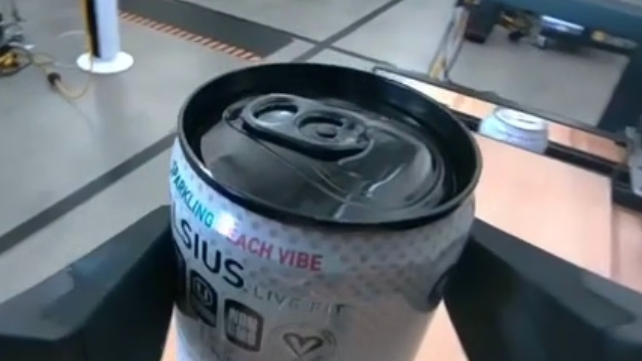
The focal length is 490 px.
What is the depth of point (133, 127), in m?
2.22
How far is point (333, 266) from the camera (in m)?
0.07
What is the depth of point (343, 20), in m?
3.62
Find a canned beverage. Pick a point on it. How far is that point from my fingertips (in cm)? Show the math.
Where the fingertips would meet: at (307, 228), depth ≈ 11.0 cm
Canned beverage: at (327, 163), depth ≈ 8.7 cm
Forward = object depth − fingertip depth = 8.7 − 11.0 = -2.3 cm
Right of the fingertips ≈ 0.1 cm
Down from the fingertips ≈ -1.6 cm
Distance = √(forward² + right² + down²) = √((-2.3)² + 0.1² + (-1.6)²) = 2.8 cm
